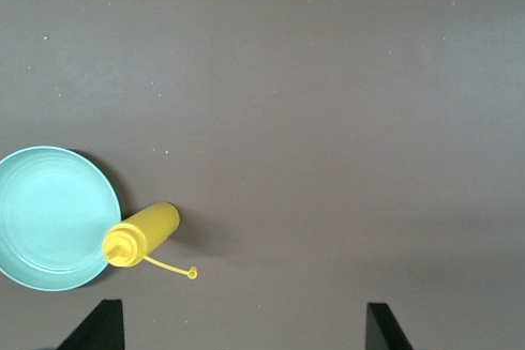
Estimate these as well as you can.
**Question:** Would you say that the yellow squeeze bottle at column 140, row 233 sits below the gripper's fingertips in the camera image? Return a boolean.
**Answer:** False.

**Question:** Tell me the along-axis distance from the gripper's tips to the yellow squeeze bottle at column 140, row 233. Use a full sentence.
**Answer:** The gripper's remaining advance to be level with the yellow squeeze bottle at column 140, row 233 is 265 mm.

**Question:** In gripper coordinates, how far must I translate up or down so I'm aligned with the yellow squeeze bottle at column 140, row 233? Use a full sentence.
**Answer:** The gripper's vertical error to the yellow squeeze bottle at column 140, row 233, expressed in its own frame, is 47 mm down.

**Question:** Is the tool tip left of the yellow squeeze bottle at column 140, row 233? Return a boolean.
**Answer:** false

